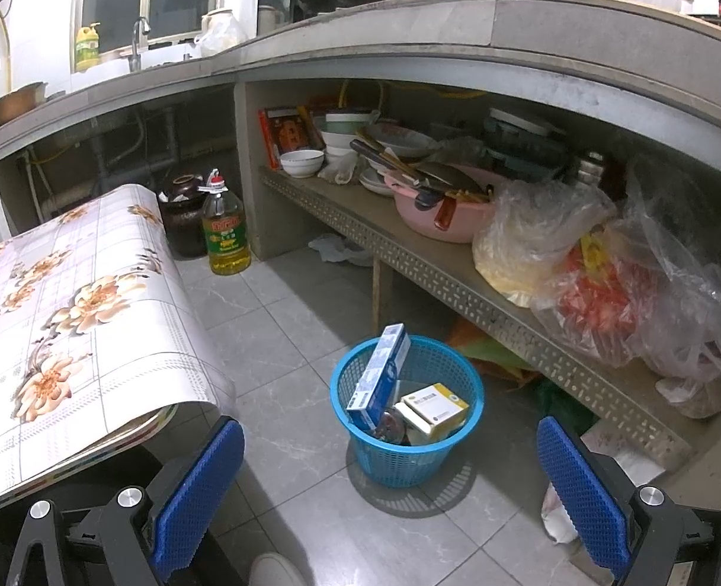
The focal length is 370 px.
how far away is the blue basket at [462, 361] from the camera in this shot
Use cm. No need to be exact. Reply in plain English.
Looking through the camera, the blue basket at [462, 361] is about 62 cm away.

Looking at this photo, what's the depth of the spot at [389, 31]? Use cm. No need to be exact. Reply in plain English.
Looking through the camera, the spot at [389, 31] is about 38 cm away.

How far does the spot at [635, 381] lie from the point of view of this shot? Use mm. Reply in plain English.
In this image, the depth of the spot at [635, 381] is roughly 364 mm.

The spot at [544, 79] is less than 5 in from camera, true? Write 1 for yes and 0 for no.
0

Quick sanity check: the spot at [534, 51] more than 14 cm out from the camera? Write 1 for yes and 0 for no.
1

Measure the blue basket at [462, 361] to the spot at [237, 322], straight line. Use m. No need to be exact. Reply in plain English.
Going straight from the blue basket at [462, 361] to the spot at [237, 322] covers 0.70 m.

